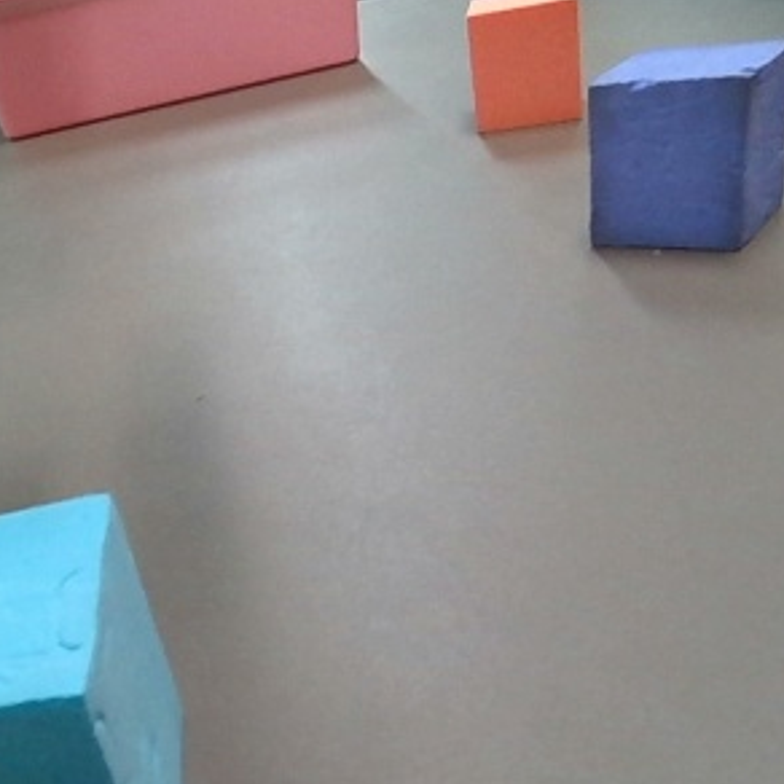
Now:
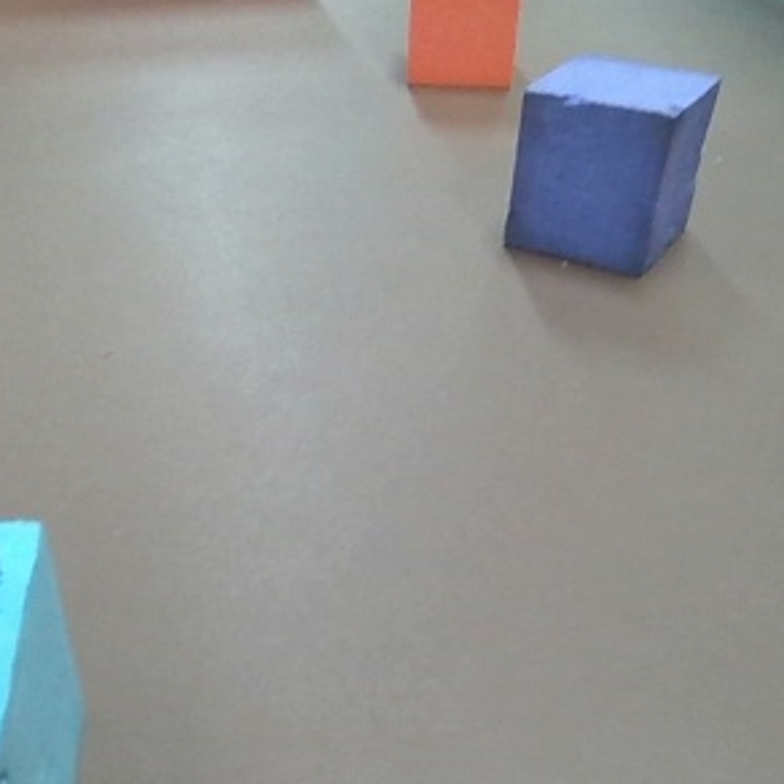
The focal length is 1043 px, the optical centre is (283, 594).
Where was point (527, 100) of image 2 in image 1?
[593, 97]
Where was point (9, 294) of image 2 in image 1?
[107, 363]
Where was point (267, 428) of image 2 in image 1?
[365, 437]
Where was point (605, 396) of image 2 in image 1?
[717, 359]
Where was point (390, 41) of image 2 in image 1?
[458, 102]
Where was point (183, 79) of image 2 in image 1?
[261, 166]
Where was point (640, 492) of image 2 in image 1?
[769, 440]
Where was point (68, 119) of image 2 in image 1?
[155, 216]
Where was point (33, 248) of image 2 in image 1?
[128, 323]
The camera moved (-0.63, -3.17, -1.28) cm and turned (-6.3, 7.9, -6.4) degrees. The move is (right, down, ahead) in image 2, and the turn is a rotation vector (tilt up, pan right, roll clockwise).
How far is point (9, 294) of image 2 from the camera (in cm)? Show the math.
Same point in image 1: (107, 363)
Lens distortion: small
With the camera's turn undone = (107, 363) rotated by (6.3, -7.9, 6.4) degrees = (-18, 201)
Disparity in y = 201 − 294 = -93 px
Pixels from centre = 201 − 594 = -393 px
Depth = (focal length × move down − pixels from centre × move ahead) ÷ disparity = (1043 × (-3.17) − (-393) × (-1.28)) ÷ (-93) = (-3306.31 − 503.04) ÷ (-93) = -3809.35 ÷ (-93) = 41.0 cm
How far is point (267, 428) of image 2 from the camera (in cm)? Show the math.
Same point in image 1: (365, 437)
Lens distortion: small
With the camera's turn undone = (365, 437) rotated by (6.3, -7.9, 6.4) degrees = (245, 320)
Disparity in y = 320 − 428 = -108 px
Pixels from centre = 320 − 594 = -274 px
Depth = (focal length × move down − pixels from centre × move ahead) ÷ disparity = (1043 × (-3.17) − (-274) × (-1.28)) ÷ (-108) = (-3306.31 − 350.72) ÷ (-108) = -3657.03 ÷ (-108) = 33.9 cm
